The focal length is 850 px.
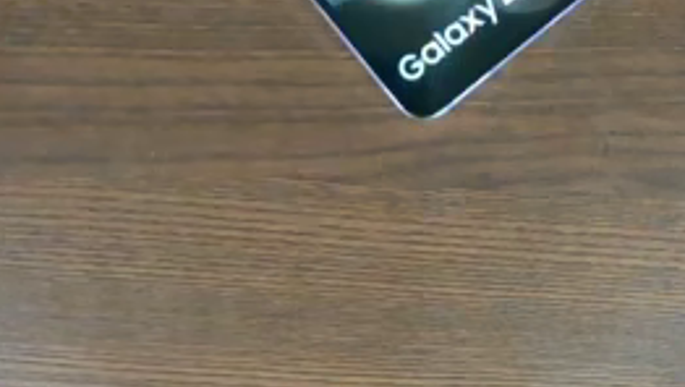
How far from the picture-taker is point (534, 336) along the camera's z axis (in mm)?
241

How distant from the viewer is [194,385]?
0.813 ft

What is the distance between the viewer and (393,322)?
0.24m

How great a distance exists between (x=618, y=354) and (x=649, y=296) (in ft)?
0.06

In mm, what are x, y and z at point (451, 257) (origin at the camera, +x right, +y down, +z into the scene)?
(31, 18, 240)

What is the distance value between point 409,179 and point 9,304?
11.8 cm

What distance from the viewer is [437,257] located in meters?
0.24

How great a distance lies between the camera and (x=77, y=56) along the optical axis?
0.24 metres

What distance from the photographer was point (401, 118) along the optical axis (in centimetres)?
23.7

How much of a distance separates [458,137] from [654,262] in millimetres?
67

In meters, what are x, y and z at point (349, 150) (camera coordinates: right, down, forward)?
(0.002, -0.012, 0.238)

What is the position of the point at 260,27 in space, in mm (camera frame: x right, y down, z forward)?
(-22, -46, 236)

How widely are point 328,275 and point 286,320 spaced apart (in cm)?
1.7

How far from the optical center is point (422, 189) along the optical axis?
0.24 meters

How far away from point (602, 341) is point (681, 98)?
0.07 meters

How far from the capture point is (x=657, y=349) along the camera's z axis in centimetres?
24.0

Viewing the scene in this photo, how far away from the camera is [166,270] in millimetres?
245

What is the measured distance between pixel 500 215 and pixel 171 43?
103 millimetres
